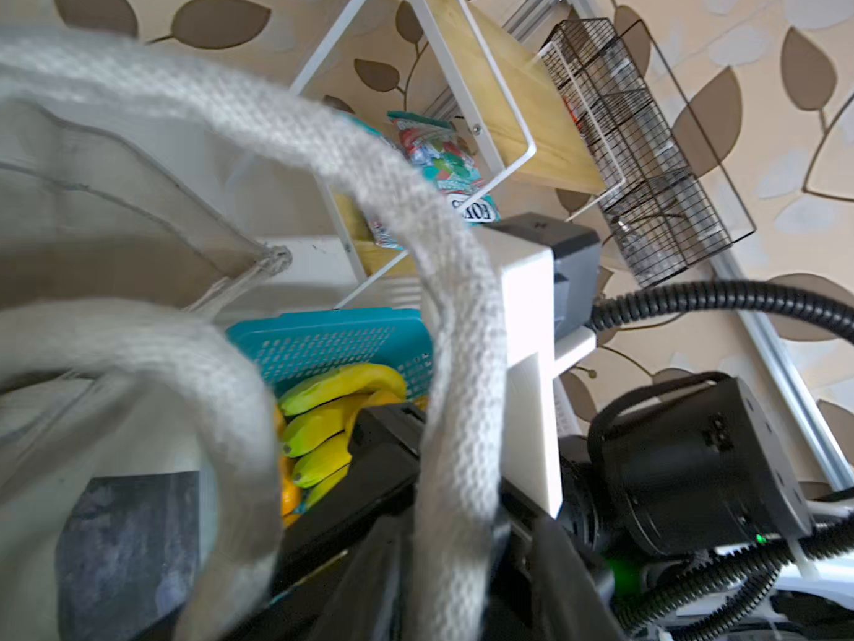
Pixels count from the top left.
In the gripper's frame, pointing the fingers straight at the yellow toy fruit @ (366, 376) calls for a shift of 11.6 cm left and 19.3 cm down.
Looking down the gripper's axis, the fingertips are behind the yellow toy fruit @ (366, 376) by 33.7 cm.
